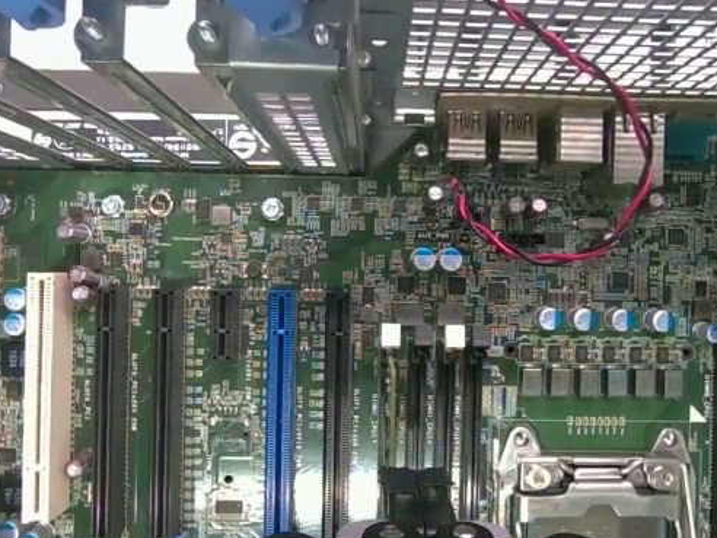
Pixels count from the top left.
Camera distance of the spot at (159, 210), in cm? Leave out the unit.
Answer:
21
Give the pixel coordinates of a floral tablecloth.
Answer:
Not in this picture
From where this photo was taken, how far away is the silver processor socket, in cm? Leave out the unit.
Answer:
20
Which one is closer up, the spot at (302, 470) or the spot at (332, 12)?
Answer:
spot at (332, 12)
